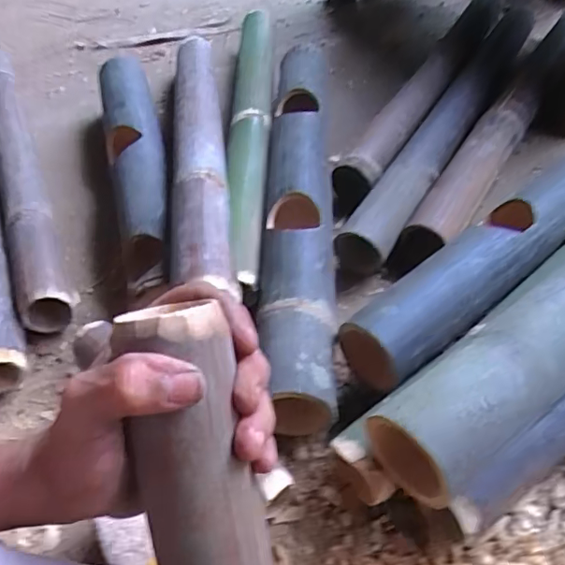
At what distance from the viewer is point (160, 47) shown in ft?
3.359

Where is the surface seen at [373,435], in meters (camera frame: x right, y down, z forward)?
(0.066, 0.111, 0.397)

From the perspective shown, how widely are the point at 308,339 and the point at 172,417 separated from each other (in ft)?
0.914

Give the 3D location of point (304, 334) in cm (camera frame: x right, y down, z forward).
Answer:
(2.0, 4.6, 48.8)

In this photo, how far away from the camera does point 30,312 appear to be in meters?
0.574

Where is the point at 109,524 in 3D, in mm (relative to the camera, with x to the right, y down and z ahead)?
(-131, 184, 416)

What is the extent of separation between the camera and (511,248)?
0.536 meters

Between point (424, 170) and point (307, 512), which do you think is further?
point (424, 170)

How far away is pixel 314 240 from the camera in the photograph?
563 mm

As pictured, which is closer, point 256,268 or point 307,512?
point 307,512

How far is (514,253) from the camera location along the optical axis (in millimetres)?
538

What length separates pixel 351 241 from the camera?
59.6 centimetres

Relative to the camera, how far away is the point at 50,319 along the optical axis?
1.900 ft

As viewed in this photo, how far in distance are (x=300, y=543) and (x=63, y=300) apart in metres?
0.337

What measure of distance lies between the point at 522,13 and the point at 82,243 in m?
0.753

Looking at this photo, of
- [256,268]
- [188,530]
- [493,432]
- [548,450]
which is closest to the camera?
[188,530]

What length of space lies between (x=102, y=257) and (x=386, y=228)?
0.334 metres

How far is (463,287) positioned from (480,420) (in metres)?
0.166

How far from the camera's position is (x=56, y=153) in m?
0.840

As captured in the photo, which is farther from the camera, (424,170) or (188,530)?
(424,170)

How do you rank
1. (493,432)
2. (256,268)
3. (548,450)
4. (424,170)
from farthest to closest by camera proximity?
1. (424,170)
2. (256,268)
3. (548,450)
4. (493,432)

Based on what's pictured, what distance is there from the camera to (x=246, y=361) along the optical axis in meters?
0.243

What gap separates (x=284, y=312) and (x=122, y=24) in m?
0.912
